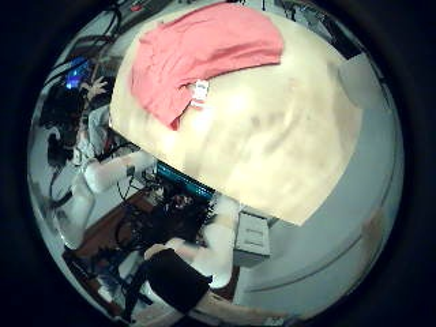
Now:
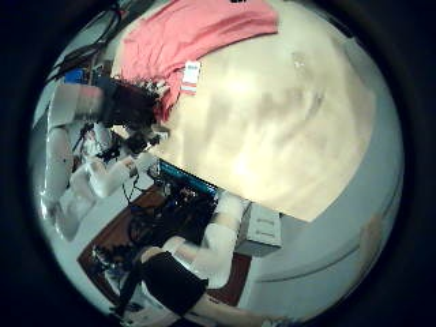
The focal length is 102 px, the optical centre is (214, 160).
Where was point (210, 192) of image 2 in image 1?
[205, 198]
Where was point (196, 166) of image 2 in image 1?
[197, 171]
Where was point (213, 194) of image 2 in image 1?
[208, 199]
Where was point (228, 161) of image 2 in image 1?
[227, 167]
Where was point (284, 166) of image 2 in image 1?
[276, 173]
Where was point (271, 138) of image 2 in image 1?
[266, 148]
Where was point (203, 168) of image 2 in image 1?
[203, 172]
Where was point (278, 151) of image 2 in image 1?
[271, 160]
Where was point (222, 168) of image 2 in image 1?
[222, 173]
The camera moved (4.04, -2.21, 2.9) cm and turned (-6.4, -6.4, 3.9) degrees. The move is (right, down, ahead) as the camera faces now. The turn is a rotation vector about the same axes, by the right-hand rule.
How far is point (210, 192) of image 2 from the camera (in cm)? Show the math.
Match in image 1: (205, 198)
Lens distortion: small
With the camera's turn undone = (205, 198) rotated by (6.4, 6.4, -3.9) degrees = (219, 186)
Disparity in x = 219 − 210 = 9 px, too small to triangulate
Depth ≈ 45.9 cm
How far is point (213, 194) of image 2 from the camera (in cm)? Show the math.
Match in image 1: (208, 199)
Lens distortion: small
With the camera's turn undone = (208, 199) rotated by (6.4, 6.4, -3.9) degrees = (222, 186)
Disparity in x = 222 − 213 = 9 px, too small to triangulate
Depth ≈ 45.5 cm
